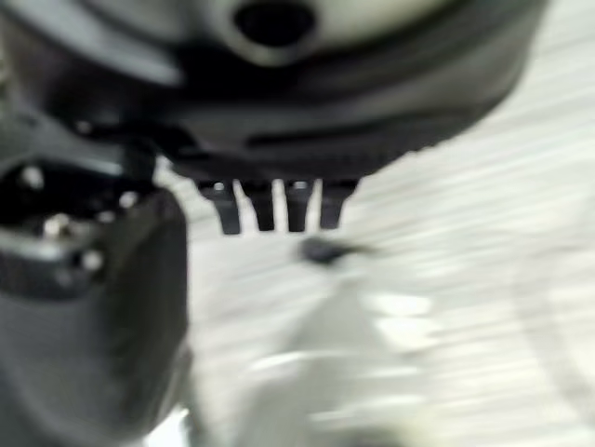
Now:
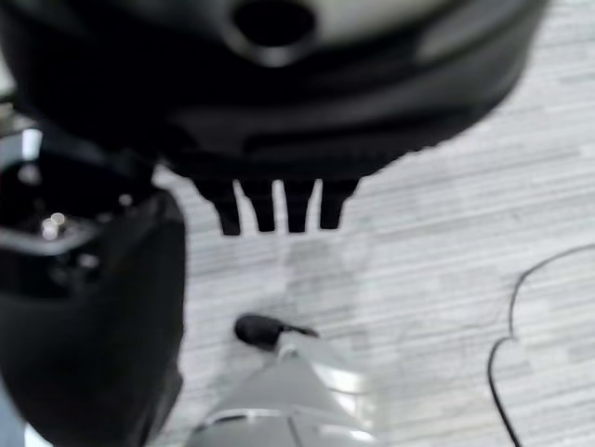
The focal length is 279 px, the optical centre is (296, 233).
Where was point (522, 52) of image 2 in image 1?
on the gripper
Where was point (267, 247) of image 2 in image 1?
hidden
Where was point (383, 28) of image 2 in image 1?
on the gripper
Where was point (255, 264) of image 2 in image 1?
hidden
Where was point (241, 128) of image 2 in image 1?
on the gripper
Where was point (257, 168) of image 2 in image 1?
on the gripper
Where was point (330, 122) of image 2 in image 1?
on the gripper
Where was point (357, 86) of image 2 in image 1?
on the gripper
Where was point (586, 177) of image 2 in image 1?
out of view
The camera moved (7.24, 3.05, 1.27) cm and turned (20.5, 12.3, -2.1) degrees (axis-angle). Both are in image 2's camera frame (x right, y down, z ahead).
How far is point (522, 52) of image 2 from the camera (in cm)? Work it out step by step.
Same point in image 1: it moves with the camera, so can't triangulate
Depth by eye ≈ 5.7 cm
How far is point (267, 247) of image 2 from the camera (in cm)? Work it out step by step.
Same point in image 1: hidden, so can't triangulate
Depth by eye ≈ 64.5 cm
